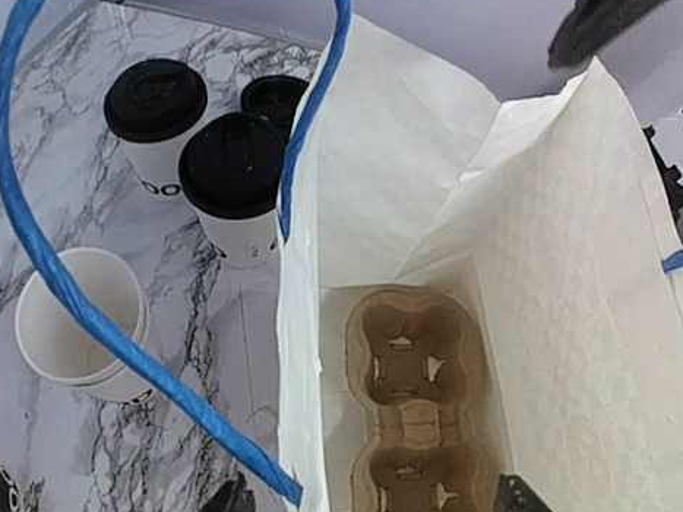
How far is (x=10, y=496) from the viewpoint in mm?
288

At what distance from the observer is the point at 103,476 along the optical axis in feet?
1.094

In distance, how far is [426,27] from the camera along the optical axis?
591 mm

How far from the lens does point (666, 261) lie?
0.167 metres

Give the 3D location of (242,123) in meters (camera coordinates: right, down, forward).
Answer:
(-0.075, -0.098, 0.355)

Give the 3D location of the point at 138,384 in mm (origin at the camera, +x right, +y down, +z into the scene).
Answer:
(-140, 87, 312)

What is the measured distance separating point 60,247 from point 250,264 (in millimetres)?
190

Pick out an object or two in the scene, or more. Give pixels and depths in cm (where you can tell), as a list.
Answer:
- cardboard cup carrier (404, 449): 33.6 cm
- blue handle (5, 104)
- unlidded white cup (56, 337): 29.7 cm

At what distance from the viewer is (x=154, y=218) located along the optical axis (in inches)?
17.64

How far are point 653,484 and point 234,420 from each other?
298mm

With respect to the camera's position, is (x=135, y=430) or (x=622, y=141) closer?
(x=622, y=141)

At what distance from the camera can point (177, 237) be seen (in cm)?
44.1

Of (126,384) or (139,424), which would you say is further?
(139,424)

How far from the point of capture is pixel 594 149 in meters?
0.213

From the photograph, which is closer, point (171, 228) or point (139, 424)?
point (139, 424)

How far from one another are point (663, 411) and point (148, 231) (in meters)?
0.425

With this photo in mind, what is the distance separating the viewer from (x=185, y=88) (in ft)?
1.202

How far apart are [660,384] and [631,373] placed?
0.021 m
